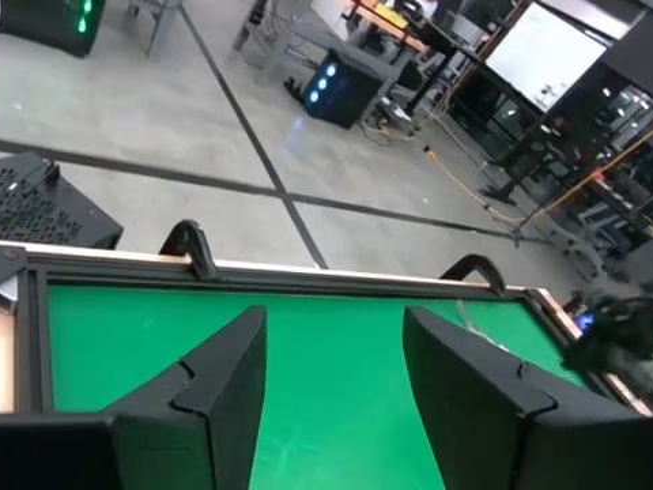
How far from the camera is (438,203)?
3590mm

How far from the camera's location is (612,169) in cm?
393.5

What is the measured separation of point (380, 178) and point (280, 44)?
3.907ft

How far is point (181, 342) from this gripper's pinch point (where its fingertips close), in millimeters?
310

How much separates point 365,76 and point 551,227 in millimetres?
2810

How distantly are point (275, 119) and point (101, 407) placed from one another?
9.498 ft

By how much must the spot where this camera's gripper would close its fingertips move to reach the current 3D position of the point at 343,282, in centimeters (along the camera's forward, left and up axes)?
(46.5, -1.8, -2.8)

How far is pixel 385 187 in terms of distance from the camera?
323.9 centimetres

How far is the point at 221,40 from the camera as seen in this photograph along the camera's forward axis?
11.487 feet

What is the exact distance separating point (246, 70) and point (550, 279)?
300.4cm

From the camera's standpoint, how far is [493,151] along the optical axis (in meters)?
5.336

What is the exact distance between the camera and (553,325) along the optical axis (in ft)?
2.879

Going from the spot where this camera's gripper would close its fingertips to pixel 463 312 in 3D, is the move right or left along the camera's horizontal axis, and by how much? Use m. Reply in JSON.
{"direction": "right", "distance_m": 0.216}

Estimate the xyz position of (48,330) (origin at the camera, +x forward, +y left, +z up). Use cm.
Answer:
(30.5, 20.3, -6.2)

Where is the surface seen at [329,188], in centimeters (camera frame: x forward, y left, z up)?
(273.1, -1.5, 34.7)

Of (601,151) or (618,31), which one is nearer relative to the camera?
(601,151)

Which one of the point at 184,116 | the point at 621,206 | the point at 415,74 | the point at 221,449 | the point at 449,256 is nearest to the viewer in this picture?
the point at 221,449

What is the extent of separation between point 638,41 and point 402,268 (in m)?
3.407

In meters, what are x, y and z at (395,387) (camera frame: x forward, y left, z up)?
(0.503, -0.077, -0.161)

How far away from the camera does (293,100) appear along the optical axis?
3.459m

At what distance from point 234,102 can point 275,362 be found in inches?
105.51

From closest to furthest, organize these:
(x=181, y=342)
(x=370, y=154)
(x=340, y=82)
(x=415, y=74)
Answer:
1. (x=181, y=342)
2. (x=340, y=82)
3. (x=370, y=154)
4. (x=415, y=74)

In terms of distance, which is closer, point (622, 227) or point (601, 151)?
point (601, 151)

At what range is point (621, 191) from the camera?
389.6 cm

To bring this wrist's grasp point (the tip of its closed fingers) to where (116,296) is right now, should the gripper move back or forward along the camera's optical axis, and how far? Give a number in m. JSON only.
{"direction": "forward", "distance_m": 0.266}

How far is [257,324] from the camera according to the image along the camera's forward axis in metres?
0.092
